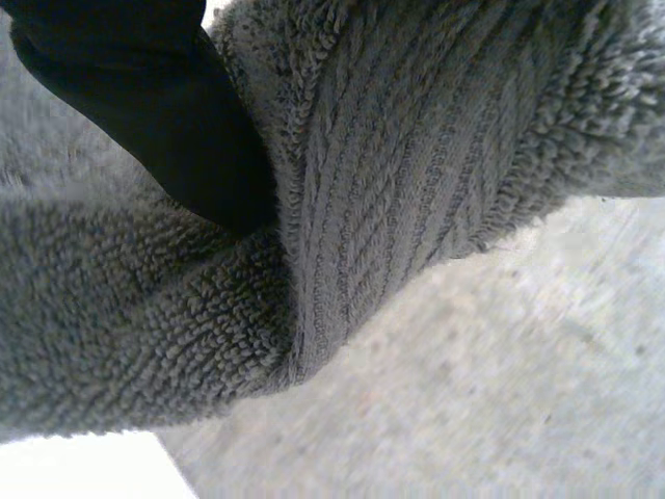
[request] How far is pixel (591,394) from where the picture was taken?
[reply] 541 mm
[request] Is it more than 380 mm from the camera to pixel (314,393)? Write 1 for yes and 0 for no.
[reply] 1
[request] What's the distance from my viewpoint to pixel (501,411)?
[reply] 559 mm
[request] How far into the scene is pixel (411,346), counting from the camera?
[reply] 612 mm
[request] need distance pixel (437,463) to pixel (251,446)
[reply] 274 mm
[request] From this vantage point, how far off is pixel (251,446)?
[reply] 621 mm
